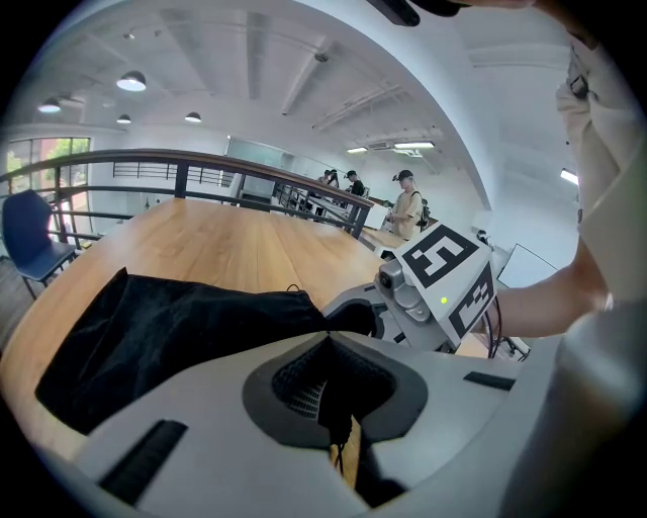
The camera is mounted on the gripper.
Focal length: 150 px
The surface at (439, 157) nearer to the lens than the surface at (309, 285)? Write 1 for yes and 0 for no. 0
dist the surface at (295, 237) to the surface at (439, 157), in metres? 4.87 m
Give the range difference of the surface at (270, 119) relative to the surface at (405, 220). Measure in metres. 2.21 m
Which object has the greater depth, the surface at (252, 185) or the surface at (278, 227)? The surface at (252, 185)
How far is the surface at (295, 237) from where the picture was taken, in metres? 0.58 m
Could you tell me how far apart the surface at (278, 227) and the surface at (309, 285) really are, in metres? 0.38 m
